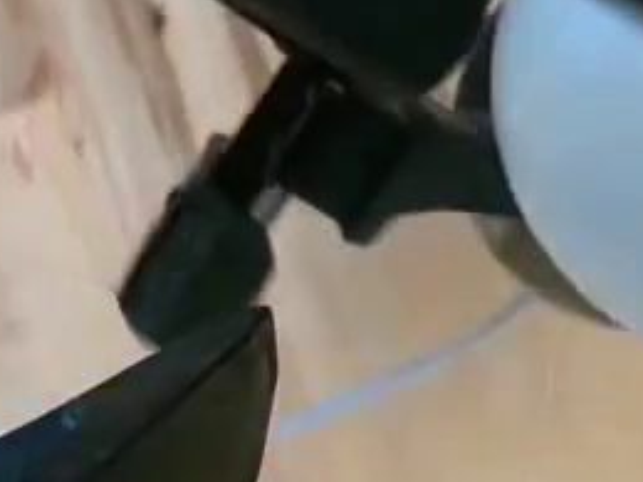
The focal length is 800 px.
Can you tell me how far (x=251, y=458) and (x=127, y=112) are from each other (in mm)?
219

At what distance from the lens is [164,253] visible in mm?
130

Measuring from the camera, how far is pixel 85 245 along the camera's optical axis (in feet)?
0.97

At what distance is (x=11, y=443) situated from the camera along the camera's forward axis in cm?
7.2

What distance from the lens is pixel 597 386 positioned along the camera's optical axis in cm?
26.6

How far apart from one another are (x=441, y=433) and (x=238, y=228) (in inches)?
6.65

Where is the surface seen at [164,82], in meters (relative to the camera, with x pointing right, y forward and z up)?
(-0.056, 0.295, 0.058)

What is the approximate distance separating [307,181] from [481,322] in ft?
0.53

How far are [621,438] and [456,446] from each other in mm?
56

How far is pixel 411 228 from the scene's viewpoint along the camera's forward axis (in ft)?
0.91

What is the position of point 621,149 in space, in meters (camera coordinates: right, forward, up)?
(0.027, 0.069, 0.008)

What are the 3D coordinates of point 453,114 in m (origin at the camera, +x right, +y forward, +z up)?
(0.021, 0.125, 0.020)

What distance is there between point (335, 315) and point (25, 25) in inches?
6.11

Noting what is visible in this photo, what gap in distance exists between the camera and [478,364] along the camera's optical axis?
0.27 m

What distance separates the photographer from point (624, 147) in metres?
0.07

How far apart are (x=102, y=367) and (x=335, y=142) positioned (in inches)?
7.55

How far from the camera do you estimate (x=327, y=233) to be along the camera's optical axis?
279mm

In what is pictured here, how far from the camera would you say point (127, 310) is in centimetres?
13.3
